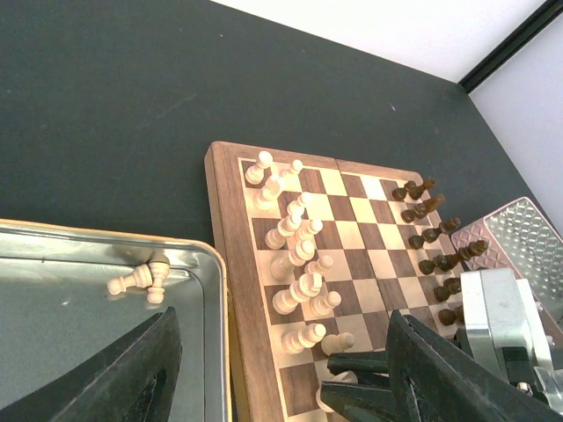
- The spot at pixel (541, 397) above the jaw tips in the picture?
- no
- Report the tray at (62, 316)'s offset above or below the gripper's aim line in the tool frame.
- 83 millimeters down
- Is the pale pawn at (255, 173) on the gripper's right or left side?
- left
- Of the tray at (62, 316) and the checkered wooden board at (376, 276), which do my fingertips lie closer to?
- the tray
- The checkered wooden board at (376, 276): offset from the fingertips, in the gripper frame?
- 85 millimeters right; 125 millimeters down; 199 millimeters forward
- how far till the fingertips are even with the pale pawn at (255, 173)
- 223 millimeters
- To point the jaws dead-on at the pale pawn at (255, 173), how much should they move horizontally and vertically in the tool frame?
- 29 millimeters left; 31 millimeters down
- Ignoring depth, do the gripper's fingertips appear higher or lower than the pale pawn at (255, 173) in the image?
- lower
